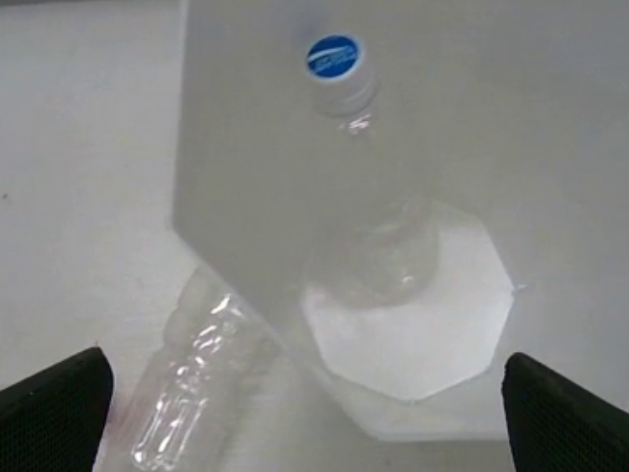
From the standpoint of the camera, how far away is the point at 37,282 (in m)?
0.488

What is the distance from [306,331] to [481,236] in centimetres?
14.6

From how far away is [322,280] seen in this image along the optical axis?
1.580 ft

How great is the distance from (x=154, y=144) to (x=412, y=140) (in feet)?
0.799

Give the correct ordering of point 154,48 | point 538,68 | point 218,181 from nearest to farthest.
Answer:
point 218,181 < point 538,68 < point 154,48

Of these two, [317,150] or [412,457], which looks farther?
[412,457]

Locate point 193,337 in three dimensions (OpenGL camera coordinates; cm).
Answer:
(-8.7, -7.4, -47.3)

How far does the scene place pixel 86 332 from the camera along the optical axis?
47.6cm

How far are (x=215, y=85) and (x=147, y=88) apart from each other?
1.072 ft

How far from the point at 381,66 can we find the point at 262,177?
3.20 inches

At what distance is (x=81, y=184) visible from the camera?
1.673 feet

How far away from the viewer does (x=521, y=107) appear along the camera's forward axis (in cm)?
31.9

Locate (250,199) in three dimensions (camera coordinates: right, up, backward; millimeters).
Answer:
(-25, 14, -266)

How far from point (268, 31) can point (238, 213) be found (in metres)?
0.073

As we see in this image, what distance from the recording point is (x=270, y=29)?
0.866 ft

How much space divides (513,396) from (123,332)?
384mm

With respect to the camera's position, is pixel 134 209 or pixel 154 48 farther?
pixel 154 48

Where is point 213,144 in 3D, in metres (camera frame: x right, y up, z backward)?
(-0.033, 0.030, -0.223)

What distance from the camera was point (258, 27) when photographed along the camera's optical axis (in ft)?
0.836

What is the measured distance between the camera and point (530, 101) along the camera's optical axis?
317 mm

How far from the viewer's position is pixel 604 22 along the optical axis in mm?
292

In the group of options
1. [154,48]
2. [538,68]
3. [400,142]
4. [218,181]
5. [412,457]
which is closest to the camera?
[218,181]

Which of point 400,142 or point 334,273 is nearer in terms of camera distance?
point 400,142
